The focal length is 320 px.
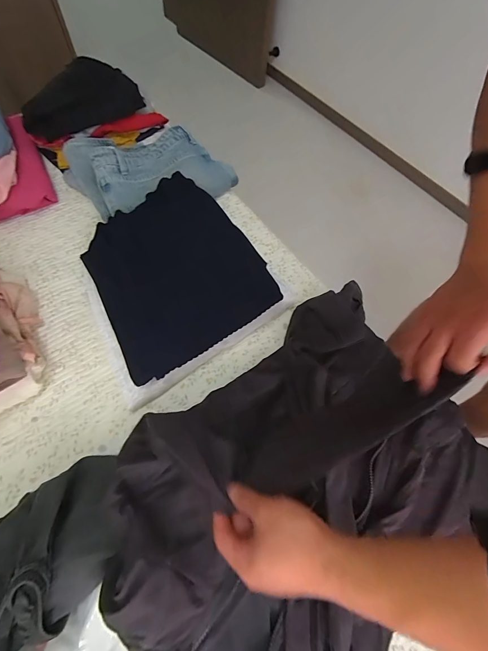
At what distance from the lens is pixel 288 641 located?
0.38 m

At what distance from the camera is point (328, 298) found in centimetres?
57.1

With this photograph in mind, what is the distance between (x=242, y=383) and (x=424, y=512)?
0.29 meters

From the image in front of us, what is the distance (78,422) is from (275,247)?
1.515 ft

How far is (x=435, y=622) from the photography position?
22.2 cm

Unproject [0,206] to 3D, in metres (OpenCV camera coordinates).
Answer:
(-0.463, -0.231, 0.565)

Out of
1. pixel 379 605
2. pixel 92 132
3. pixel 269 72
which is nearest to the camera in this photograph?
pixel 379 605

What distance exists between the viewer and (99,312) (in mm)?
492

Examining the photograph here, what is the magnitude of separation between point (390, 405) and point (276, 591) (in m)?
0.21

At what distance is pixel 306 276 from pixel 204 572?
0.46 meters

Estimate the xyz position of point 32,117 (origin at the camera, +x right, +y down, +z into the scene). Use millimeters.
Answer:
(-439, -435, 599)

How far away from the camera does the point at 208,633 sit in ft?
1.16

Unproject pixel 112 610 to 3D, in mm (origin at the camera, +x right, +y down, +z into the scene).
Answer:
(-121, 256, 312)

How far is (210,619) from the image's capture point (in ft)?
1.17

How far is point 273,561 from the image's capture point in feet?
0.96

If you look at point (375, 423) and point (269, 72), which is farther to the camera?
point (269, 72)

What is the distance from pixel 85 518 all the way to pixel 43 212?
56.8 centimetres

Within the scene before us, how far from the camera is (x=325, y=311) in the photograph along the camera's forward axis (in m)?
0.54

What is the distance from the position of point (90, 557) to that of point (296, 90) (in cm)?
211.3

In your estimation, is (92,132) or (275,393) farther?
(92,132)

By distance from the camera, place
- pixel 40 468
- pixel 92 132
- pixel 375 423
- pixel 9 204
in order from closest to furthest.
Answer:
1. pixel 375 423
2. pixel 40 468
3. pixel 9 204
4. pixel 92 132

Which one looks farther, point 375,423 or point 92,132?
point 92,132

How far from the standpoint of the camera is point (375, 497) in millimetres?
457
